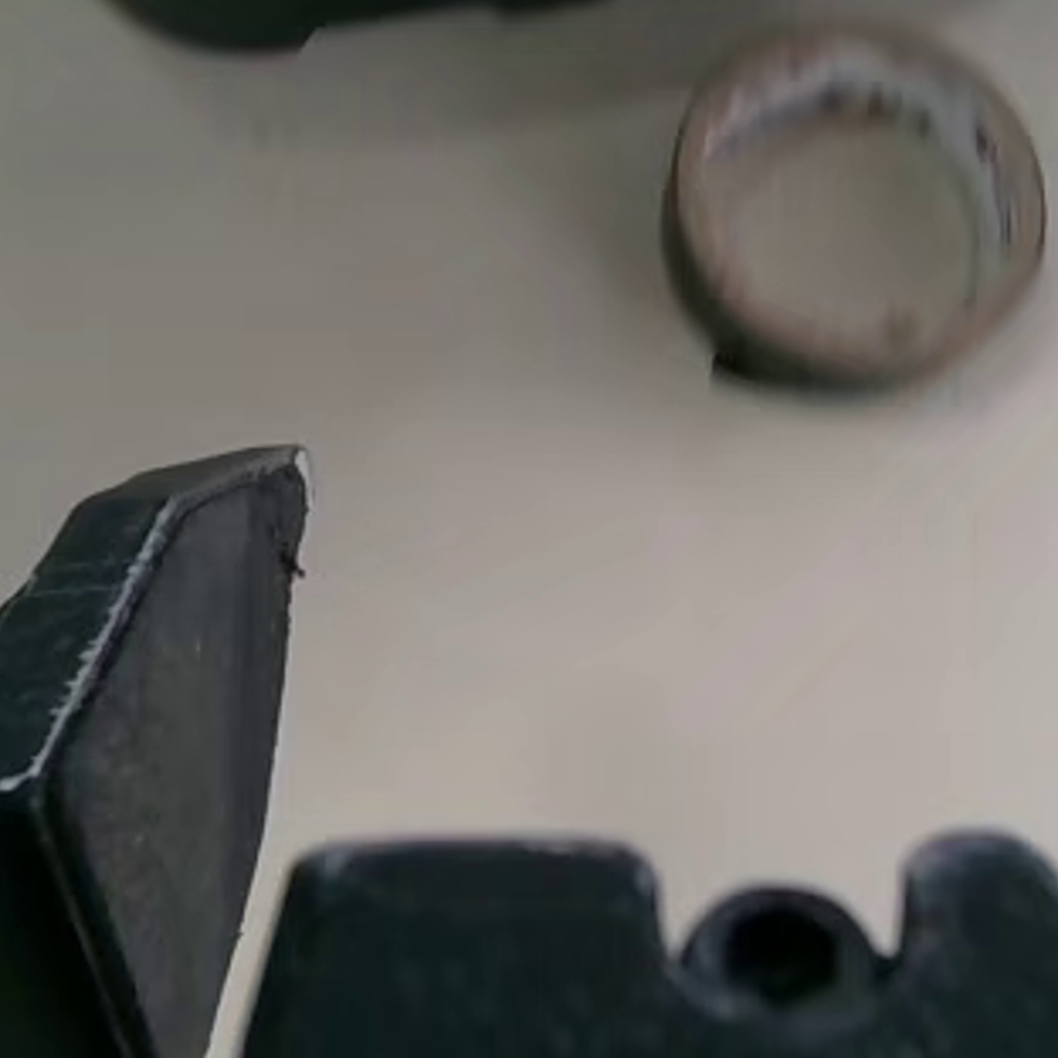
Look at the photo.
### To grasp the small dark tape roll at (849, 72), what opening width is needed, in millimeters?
The small dark tape roll at (849, 72) measures 54 mm across.

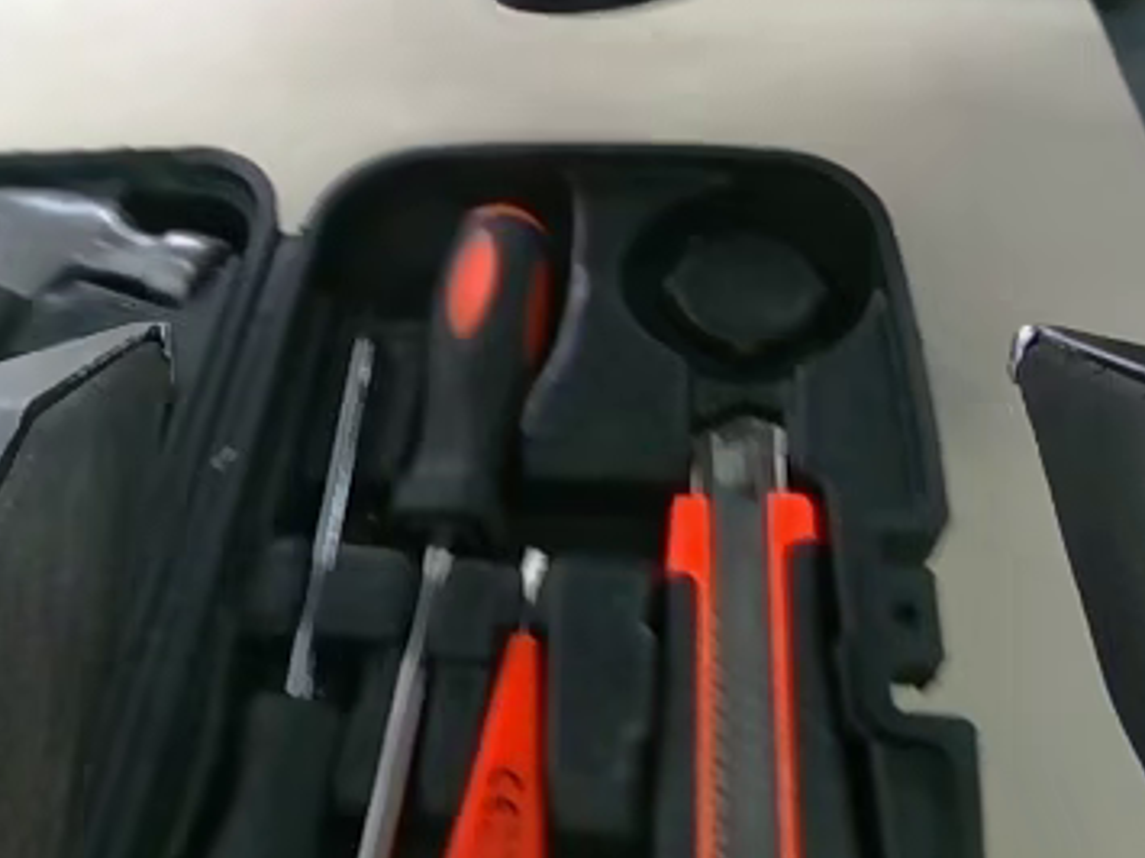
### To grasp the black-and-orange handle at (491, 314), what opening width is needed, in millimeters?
The black-and-orange handle at (491, 314) measures 23 mm across.

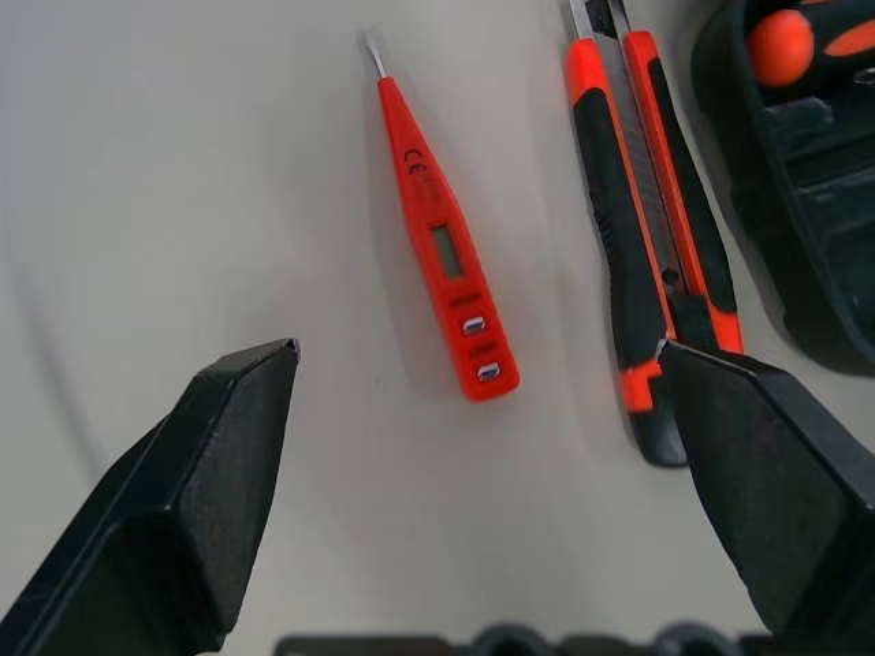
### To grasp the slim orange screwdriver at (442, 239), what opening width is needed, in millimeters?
The slim orange screwdriver at (442, 239) measures 17 mm across.

